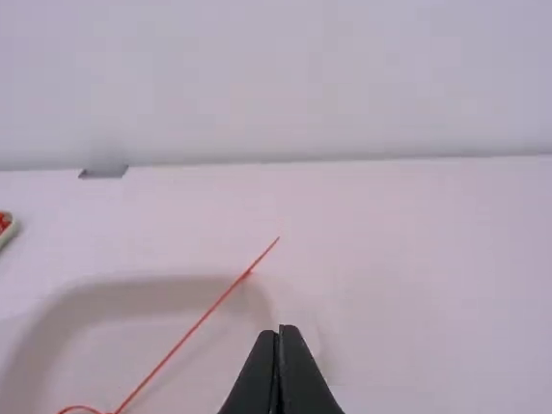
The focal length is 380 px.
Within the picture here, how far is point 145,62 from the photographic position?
51.1 cm

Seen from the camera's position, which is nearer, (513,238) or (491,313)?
(491,313)

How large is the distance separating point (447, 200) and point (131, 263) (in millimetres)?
383

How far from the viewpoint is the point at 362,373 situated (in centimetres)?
28.1

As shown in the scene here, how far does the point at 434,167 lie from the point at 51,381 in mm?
521

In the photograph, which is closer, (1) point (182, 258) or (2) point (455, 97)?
(1) point (182, 258)

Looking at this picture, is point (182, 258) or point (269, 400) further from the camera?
point (182, 258)

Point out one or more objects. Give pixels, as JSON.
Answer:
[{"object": "looped tie", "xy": [176, 346]}]

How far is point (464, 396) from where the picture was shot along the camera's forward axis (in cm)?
26.5

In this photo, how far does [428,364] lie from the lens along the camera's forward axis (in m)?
0.286

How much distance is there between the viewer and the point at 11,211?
18.53 inches

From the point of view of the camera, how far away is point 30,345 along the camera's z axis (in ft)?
0.894

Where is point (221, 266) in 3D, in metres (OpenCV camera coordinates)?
(-0.055, 0.060, 0.383)

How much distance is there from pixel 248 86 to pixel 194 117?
91 mm

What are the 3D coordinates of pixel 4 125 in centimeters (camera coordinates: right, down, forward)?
(-39.9, -11.9, 55.2)

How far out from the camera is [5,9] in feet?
1.552

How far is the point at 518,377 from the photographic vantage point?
10.88 inches

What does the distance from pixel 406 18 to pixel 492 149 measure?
251 millimetres
